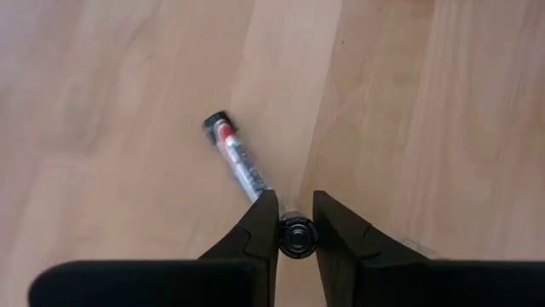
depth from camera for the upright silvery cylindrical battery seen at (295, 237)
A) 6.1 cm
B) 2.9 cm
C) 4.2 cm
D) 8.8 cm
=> D
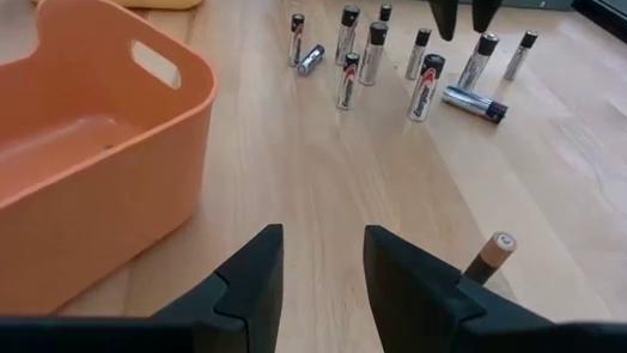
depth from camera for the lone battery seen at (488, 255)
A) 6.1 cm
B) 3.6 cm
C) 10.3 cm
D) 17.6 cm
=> D
